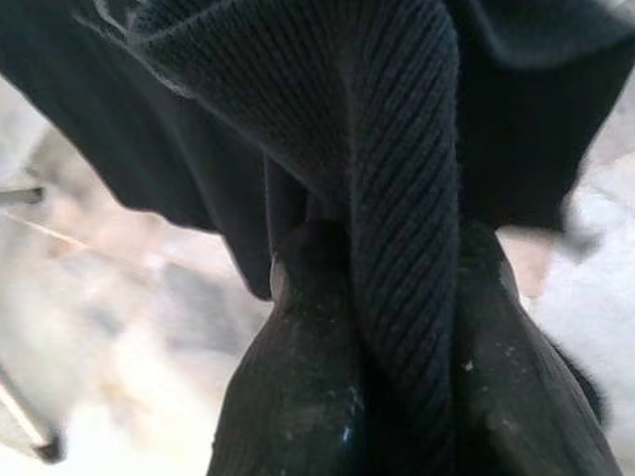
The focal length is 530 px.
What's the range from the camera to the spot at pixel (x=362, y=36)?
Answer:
2.4 inches.
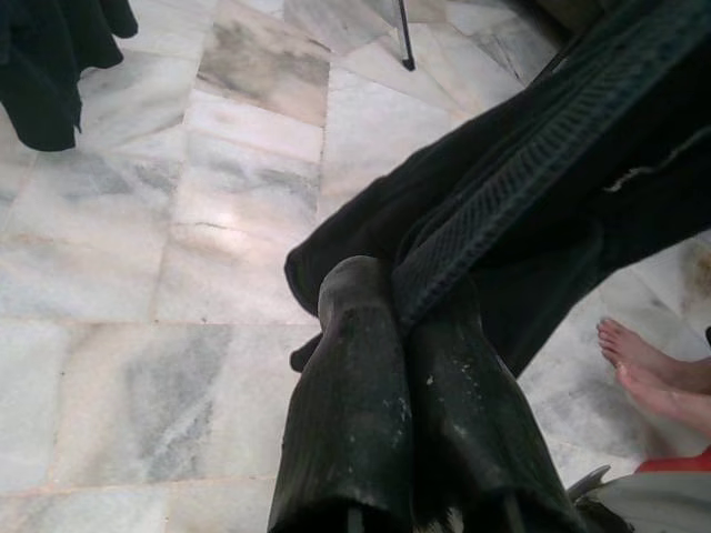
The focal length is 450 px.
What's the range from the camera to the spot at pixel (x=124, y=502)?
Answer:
23.6 inches.
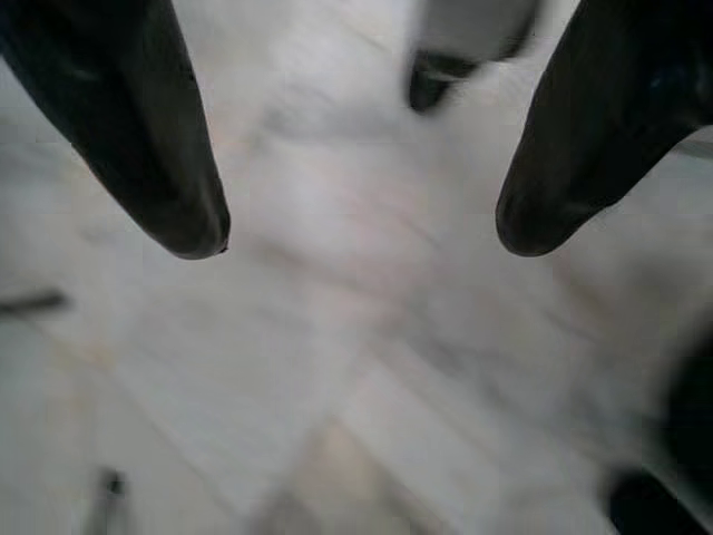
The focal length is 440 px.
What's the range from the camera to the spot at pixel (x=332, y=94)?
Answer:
23.6 inches.
